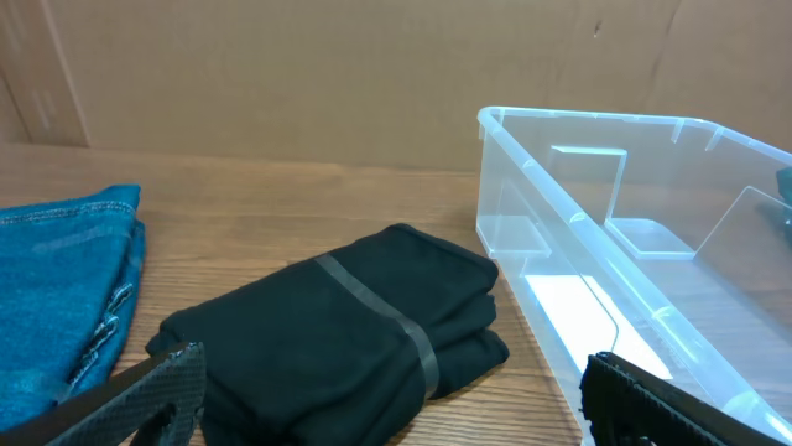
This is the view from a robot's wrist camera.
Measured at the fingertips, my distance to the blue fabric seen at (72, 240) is thirty-five centimetres.
